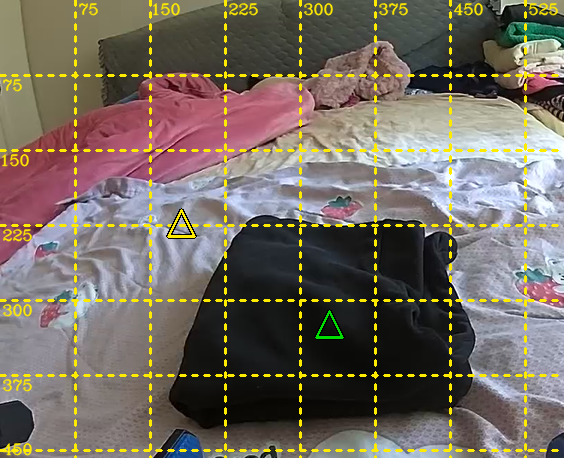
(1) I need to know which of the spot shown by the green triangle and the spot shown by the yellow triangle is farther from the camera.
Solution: The spot shown by the yellow triangle is deeper.
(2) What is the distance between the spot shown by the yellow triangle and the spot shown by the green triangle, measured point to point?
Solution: I'd say 41.5 centimetres.
